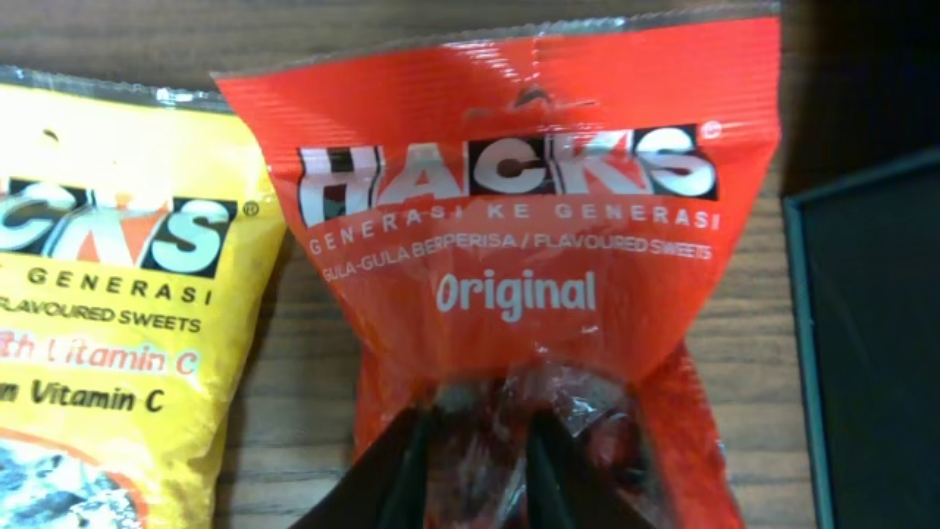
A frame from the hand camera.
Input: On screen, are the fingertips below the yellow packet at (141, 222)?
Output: Yes.
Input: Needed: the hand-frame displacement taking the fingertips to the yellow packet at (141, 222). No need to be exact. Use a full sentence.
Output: The arm brings its fingertips to the yellow packet at (141, 222) by translating the gripper 74 mm left, 34 mm up and 29 mm forward.
